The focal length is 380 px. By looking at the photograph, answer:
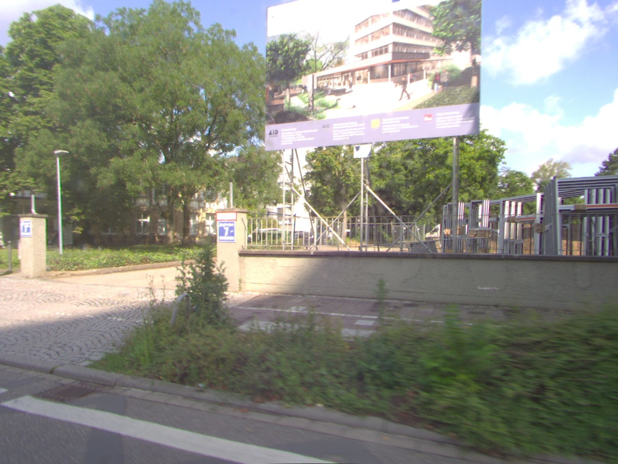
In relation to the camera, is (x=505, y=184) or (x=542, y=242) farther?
(x=505, y=184)

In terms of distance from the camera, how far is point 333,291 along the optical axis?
850 centimetres

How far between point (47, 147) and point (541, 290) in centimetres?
2356

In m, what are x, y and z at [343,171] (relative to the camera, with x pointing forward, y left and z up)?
(34.71, -3.11, 5.26)

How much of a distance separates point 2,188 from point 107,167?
37.3 ft

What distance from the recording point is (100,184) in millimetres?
18131

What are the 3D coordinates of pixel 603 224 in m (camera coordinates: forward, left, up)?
(8.14, -6.36, 0.15)

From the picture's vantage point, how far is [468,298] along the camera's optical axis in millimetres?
7420

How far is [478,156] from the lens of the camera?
101 feet

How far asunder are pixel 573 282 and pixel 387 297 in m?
3.35

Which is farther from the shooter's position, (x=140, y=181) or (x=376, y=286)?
(x=140, y=181)

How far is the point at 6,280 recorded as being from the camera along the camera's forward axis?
477 inches

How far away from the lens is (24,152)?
23.9 metres

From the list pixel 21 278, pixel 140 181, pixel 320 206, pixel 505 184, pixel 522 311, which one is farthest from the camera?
pixel 505 184

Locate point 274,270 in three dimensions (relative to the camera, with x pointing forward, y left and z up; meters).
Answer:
(9.05, 0.83, -0.88)

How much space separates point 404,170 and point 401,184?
9.88 ft

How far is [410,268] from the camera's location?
786cm

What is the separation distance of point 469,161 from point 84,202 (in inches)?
1063

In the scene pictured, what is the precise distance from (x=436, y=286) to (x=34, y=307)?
8646 millimetres

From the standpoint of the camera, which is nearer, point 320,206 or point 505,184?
point 320,206

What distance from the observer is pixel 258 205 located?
23.4 m

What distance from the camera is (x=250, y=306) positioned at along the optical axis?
8032 millimetres

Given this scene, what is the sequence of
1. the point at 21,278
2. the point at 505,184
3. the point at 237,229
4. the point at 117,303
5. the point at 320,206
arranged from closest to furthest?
1. the point at 117,303
2. the point at 237,229
3. the point at 21,278
4. the point at 320,206
5. the point at 505,184
